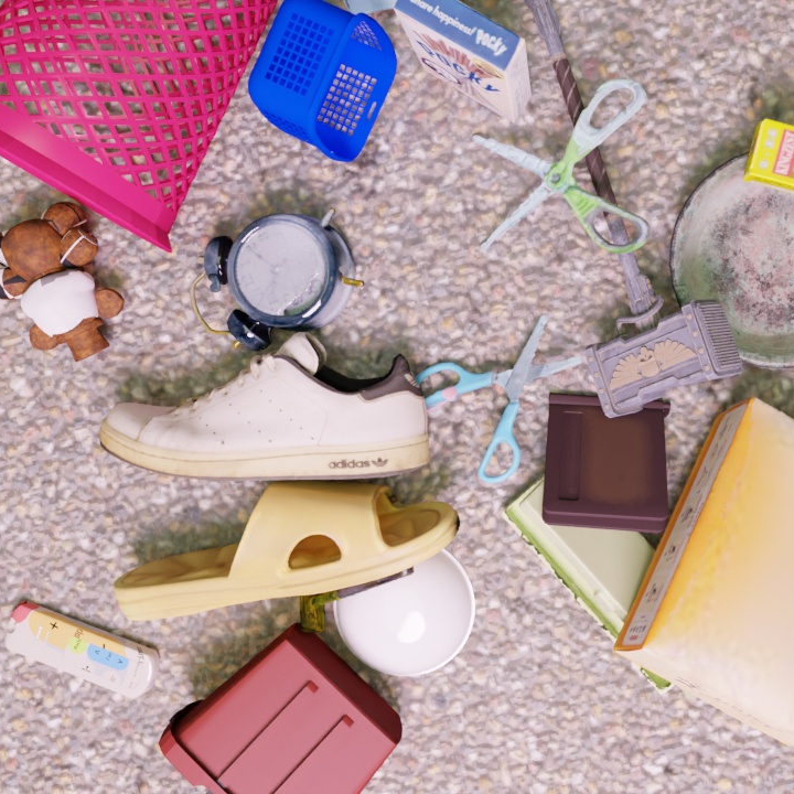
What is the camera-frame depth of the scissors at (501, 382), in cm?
75.1
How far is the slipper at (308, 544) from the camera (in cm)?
73.7
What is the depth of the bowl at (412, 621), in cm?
76.5
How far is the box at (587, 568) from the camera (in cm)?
75.2
